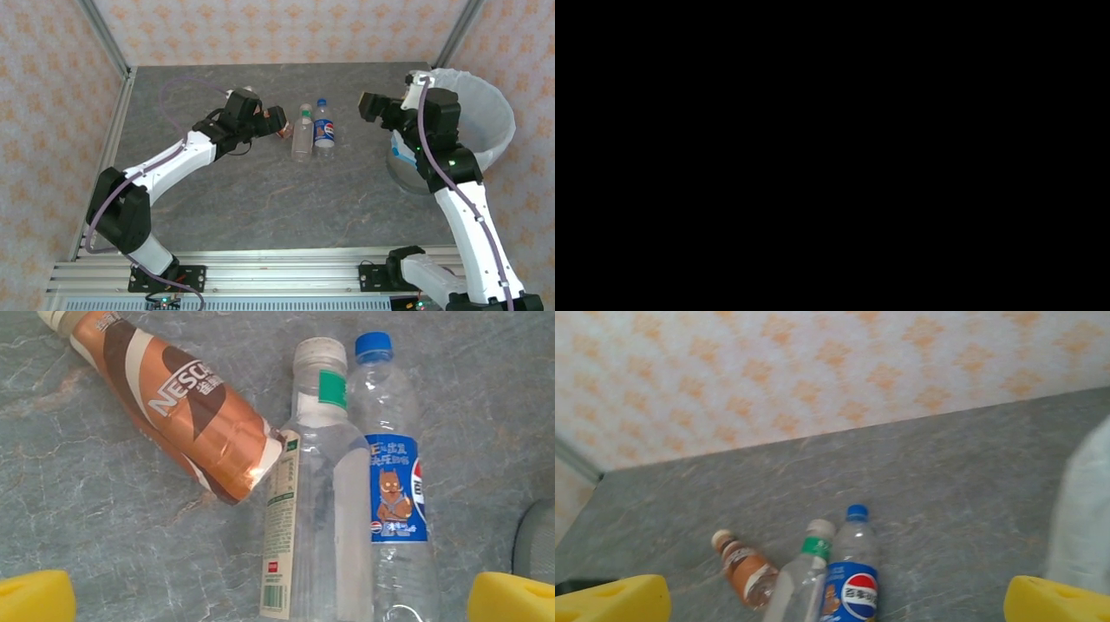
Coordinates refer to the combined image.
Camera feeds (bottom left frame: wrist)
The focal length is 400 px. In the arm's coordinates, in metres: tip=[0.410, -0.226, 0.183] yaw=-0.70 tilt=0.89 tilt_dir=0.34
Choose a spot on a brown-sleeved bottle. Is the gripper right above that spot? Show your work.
Brown-sleeved bottle: pixel (174, 407)
Spot straight below the gripper: (124, 572)
Gap right in the picture ≈ 0.008 m
Gap up in the picture ≈ 0.087 m
Picture right, in the arm's axes = (cos(yaw), sin(yaw)) = (cos(-0.70), sin(-0.70)) = (0.765, -0.644)
Picture up, in the arm's axes = (-sin(yaw), cos(yaw)) = (0.644, 0.765)
Move = gap right * picture right + gap up * picture up = 0.008 * (0.765, -0.644) + 0.087 * (0.644, 0.765) = (0.062, 0.061) m
New position = tip + move = (0.410, -0.226) + (0.062, 0.061) = (0.472, -0.165) m
Distance to move = sqrt(0.062^2 + 0.061^2) = 0.087 m
Lined up (within 0.02 m)? 0.087 >= 0.02, so no
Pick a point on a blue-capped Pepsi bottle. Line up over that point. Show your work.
Blue-capped Pepsi bottle: pixel (393, 503)
Spot straight below the gripper: (124, 572)
Gap right in the picture ≈ 0.165 m
Gap up in the picture ≈ 0.043 m
Picture right, in the arm's axes = (cos(yaw), sin(yaw)) = (cos(-0.70), sin(-0.70)) = (0.765, -0.644)
Picture up, in the arm's axes = (-sin(yaw), cos(yaw)) = (0.644, 0.765)
Move = gap right * picture right + gap up * picture up = 0.165 * (0.765, -0.644) + 0.043 * (0.644, 0.765) = (0.154, -0.073) m
New position = tip + move = (0.410, -0.226) + (0.154, -0.073) = (0.564, -0.299) m
Distance to move = sqrt(0.154^2 + (-0.073)^2) = 0.170 m
Already lined up (within 0.02 m)? 0.170 >= 0.02, so no
